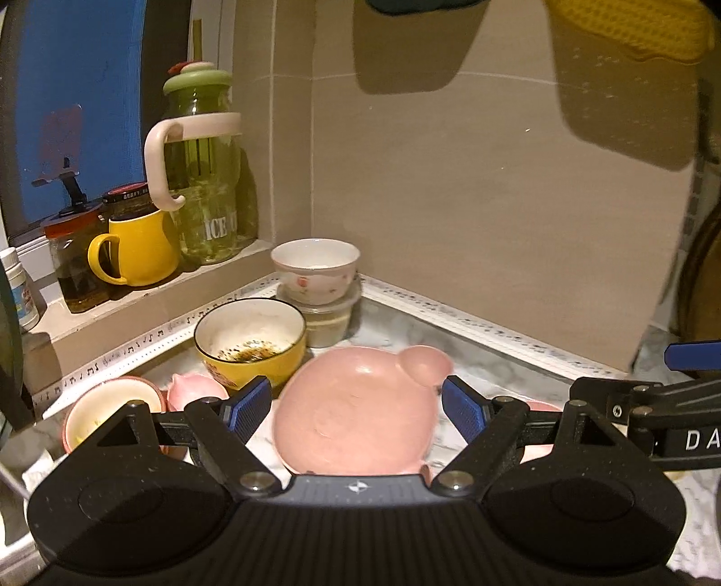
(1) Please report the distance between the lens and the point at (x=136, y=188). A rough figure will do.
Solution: Around 296 mm.
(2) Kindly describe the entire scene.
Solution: A black gripper with blue pads extends toward a marble-patterned counter corner holding several bowls and a pink plate with a rounded ear. On the tiled ledge to the left are a yellow mug, dark jars and a green pitcher with a light handle. Beige tiled walls enclose the corner, and a dark and a yellow item are visible at the top.
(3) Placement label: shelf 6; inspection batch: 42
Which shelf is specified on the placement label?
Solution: Shelf 6
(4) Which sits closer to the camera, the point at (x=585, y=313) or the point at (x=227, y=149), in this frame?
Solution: The point at (x=585, y=313).
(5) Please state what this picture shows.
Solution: The picture shows a black gripper with blue pads facing a counter corner that holds bowls and a pink plate, with a mug, jars and a green pitcher on a ledge.
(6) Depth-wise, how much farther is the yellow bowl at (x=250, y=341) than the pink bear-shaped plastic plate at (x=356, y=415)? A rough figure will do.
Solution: Around 71 mm.
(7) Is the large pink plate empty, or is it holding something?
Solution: The large pink plate is empty.
